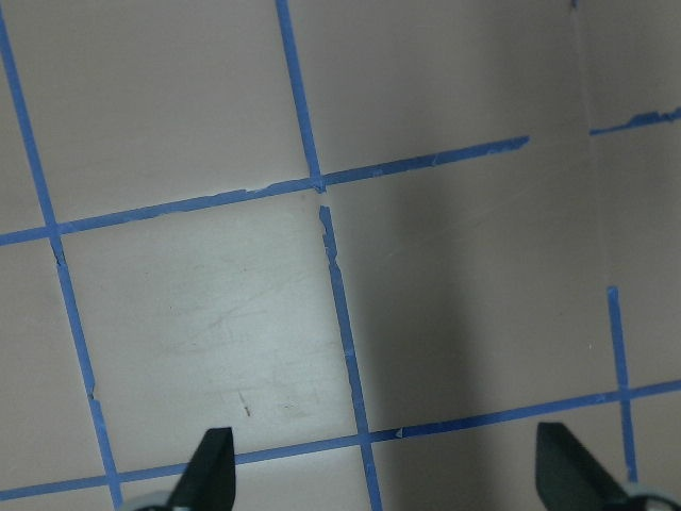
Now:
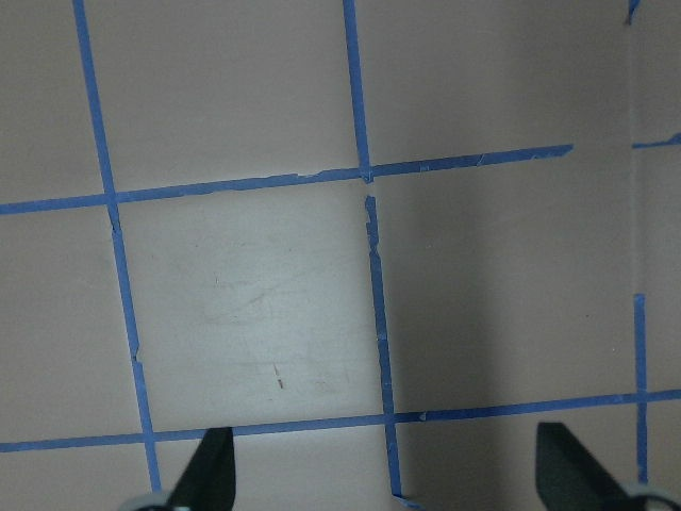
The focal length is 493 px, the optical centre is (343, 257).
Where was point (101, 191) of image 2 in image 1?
[42, 223]
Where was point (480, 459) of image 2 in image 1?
[464, 473]
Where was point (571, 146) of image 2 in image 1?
[527, 137]
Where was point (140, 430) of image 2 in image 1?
[104, 472]
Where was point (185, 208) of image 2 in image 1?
[131, 234]
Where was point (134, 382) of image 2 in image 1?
[93, 422]
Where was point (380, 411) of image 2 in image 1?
[354, 431]
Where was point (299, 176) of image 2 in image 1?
[248, 191]
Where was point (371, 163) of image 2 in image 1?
[322, 172]
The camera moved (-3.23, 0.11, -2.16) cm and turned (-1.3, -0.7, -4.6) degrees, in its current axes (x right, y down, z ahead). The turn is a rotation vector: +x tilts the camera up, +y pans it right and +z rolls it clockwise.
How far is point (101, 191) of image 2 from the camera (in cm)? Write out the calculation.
Same point in image 1: (42, 223)
Lens distortion: small
Without the rotation = (42, 223) rotated by (1.3, 0.7, 4.6) degrees = (54, 188)
Parallax in x = 54 - 101 = -47 px
Pixels from centre = 54 - 343 = -289 px
Depth = (focal length * move right - pixels from centre * move ahead) / parallax = (493 * (-3.23) - (-289) * (-2.16)) / (-47) = (-1592.39 - 624.24) / (-47) = -2216.63 / (-47) = 47.2 cm
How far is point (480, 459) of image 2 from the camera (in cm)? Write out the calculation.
Same point in image 1: (464, 473)
Lens distortion: small
Without the rotation = (464, 473) rotated by (1.3, 0.7, 4.6) degrees = (452, 470)
Parallax in x = 452 - 480 = -28 px
Pixels from centre = 452 - 343 = 109 px
Depth = (focal length * move right - pixels from centre * move ahead) / parallax = (493 * (-3.23) - 109 * (-2.16)) / (-28) = (-1592.39 - (-235.44)) / (-28) = -1356.95 / (-28) = 48.5 cm
